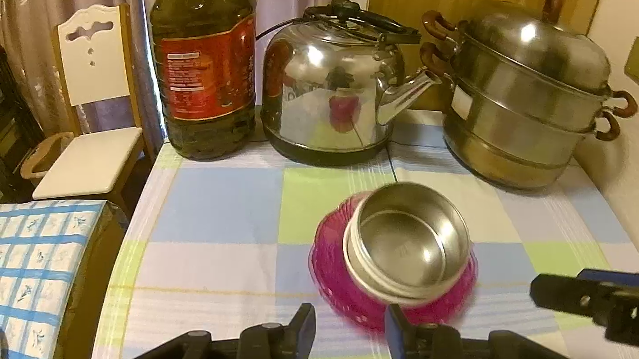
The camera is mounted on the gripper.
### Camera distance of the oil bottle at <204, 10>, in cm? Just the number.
32.4

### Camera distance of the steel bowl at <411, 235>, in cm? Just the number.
35.4

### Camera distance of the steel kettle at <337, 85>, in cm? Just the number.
43.2

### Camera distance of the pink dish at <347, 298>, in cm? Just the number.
32.6

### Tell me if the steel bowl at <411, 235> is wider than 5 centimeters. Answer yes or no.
Yes.

